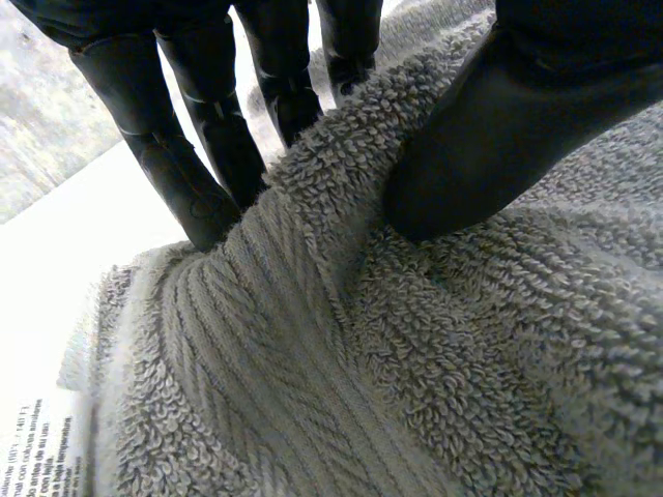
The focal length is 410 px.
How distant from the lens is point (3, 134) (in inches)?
18.89

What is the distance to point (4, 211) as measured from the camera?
0.489 metres

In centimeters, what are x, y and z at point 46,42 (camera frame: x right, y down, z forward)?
(-35.4, -25.9, 49.8)

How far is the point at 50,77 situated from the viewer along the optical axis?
0.505m

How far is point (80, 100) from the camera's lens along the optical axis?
533mm

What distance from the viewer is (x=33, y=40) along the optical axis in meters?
0.490

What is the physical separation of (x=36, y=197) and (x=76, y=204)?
0.469 ft

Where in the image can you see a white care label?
[31, 445]

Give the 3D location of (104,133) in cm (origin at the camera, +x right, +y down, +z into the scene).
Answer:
(-31.6, -16.5, 55.9)

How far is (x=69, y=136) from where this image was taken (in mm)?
530

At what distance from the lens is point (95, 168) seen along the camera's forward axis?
51.2cm

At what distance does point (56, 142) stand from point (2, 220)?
0.116 m

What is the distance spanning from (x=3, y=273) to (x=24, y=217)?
0.156 m

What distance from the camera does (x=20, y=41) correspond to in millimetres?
481

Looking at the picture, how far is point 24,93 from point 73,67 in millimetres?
69
